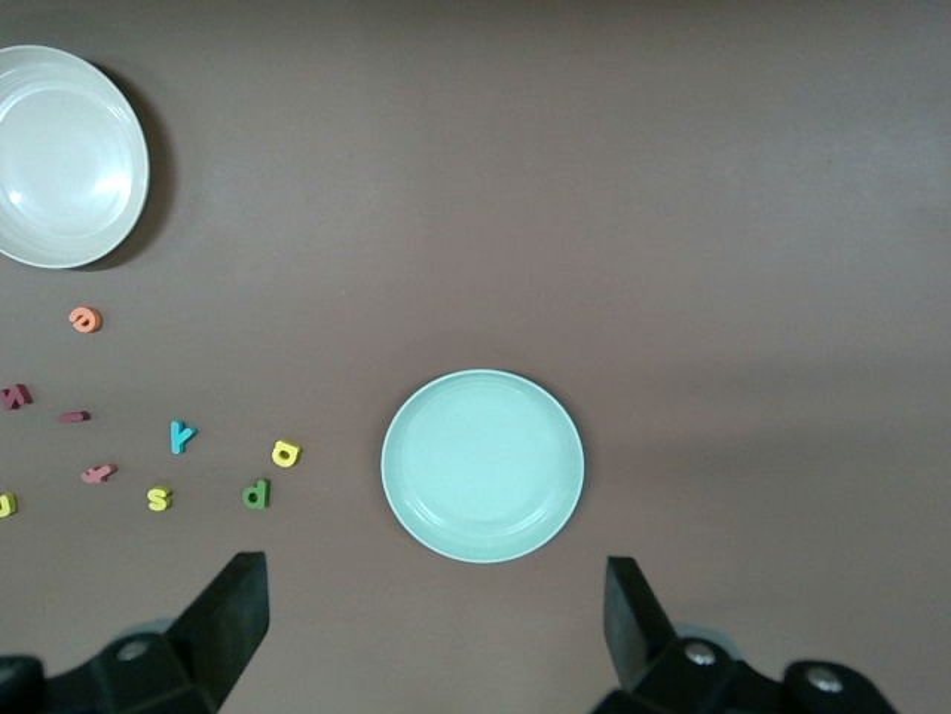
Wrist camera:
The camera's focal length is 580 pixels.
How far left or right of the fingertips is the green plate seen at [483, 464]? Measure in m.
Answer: Right by 0.019m
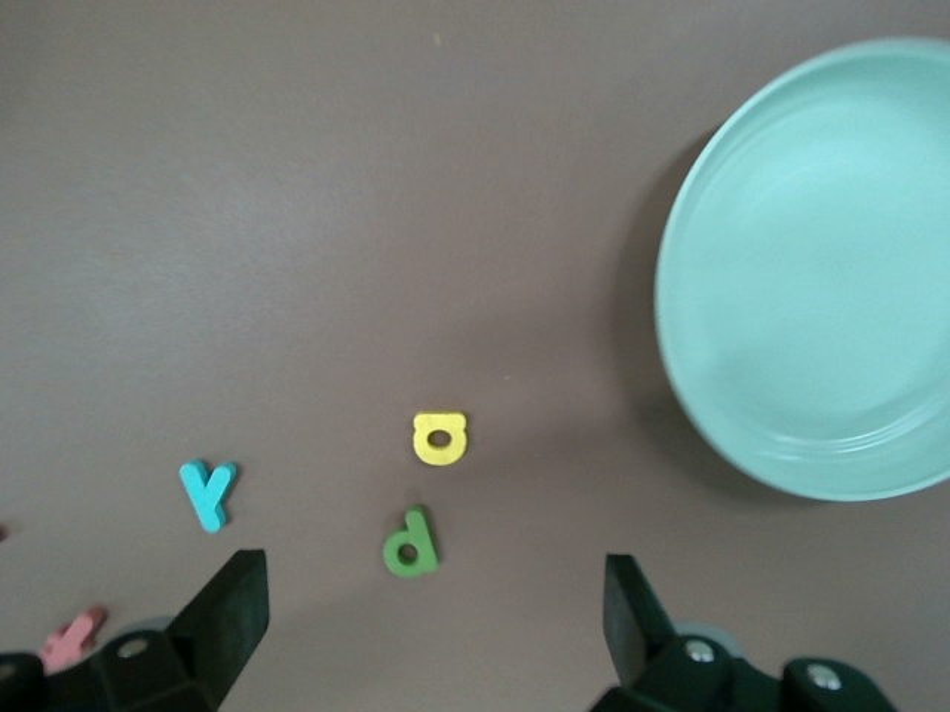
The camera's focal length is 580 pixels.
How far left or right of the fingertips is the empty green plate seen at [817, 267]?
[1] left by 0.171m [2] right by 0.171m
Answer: 2
